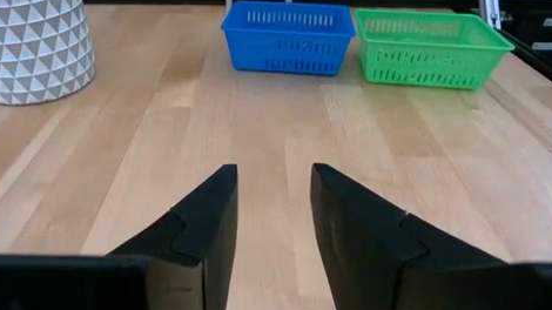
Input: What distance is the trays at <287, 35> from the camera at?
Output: approx. 42.6 centimeters
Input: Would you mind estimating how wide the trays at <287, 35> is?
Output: approx. 14.0 centimeters
